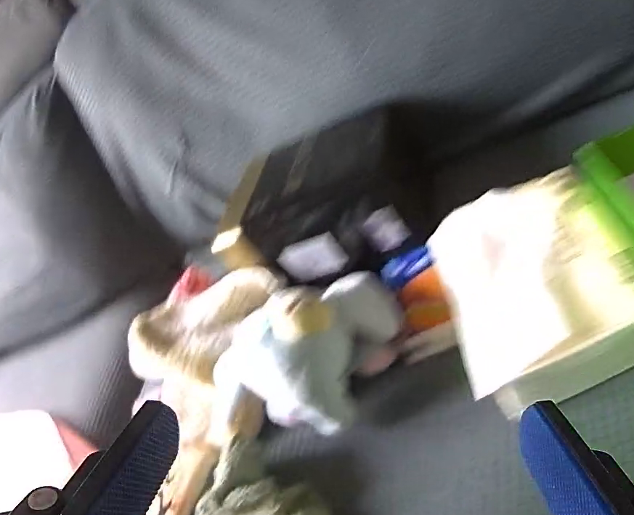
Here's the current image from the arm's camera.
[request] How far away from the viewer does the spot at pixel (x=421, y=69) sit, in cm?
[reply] Around 34.2 cm
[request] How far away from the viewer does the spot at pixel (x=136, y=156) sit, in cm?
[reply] Around 48.1 cm
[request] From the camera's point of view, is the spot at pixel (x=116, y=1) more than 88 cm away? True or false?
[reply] False
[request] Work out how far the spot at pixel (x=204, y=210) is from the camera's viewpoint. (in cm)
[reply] Around 49.5 cm
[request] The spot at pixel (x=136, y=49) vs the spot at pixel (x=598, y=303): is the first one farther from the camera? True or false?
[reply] True
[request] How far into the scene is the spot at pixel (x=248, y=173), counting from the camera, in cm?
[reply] Around 40.4 cm
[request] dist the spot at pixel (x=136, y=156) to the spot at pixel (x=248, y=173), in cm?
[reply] Around 17.0 cm
